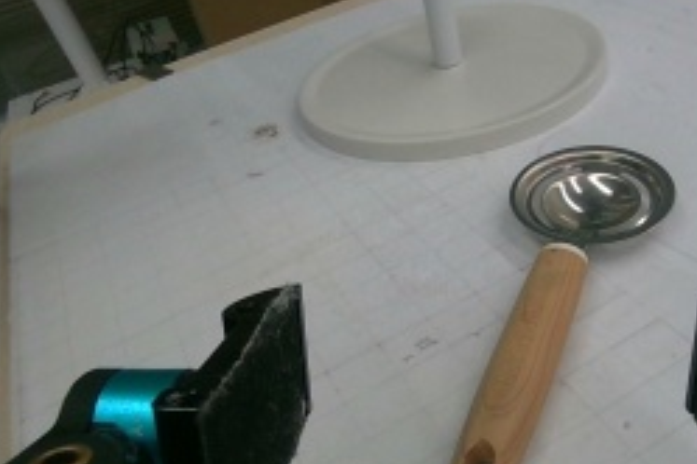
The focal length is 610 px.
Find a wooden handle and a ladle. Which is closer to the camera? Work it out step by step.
Wooden handle: at (522, 370), depth ≈ 20.2 cm
Ladle: at (592, 194), depth ≈ 27.4 cm
Depths: 20.2 < 27.4
Closer: wooden handle
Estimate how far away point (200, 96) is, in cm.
47.8
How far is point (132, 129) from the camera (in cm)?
45.3
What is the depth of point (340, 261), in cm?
29.0
